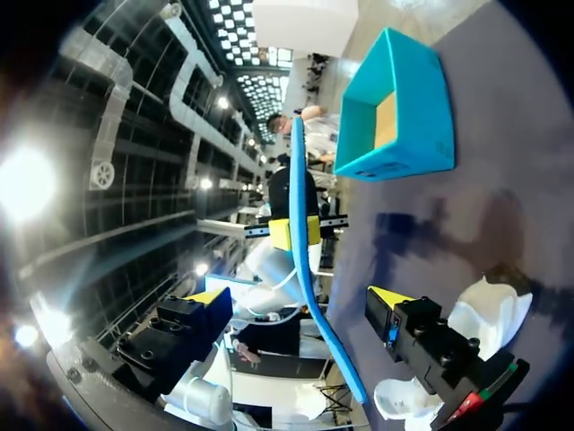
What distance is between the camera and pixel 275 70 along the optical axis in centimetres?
528.2

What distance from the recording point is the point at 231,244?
22.249ft

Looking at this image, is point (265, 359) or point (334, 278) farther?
point (265, 359)

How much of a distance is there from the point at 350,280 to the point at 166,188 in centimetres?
560.1

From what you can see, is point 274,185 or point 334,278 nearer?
point 274,185

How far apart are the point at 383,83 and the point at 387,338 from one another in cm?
60.2

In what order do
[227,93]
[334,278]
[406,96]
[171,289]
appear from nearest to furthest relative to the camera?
[406,96] → [334,278] → [171,289] → [227,93]

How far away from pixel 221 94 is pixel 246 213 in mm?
4791

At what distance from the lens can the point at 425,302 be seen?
2.80 inches

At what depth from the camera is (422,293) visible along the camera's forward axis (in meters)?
0.290

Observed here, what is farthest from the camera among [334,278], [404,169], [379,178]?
[334,278]

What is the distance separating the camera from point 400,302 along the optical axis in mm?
81

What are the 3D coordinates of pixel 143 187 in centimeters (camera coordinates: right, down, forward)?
(-400.6, -85.9, 354.5)

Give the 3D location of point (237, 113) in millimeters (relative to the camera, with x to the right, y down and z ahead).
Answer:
(-2620, -4492, 6702)

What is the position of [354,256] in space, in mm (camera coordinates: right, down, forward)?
(206, 133, 679)

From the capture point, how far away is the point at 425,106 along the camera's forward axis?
0.724 ft

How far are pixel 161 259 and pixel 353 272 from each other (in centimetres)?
565.6

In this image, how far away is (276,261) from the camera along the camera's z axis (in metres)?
0.387

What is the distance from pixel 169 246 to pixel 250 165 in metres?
4.523

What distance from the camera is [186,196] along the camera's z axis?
5.300 metres

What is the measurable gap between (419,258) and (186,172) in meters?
6.343

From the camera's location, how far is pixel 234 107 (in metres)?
6.479

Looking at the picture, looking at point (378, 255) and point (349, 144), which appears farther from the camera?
point (349, 144)
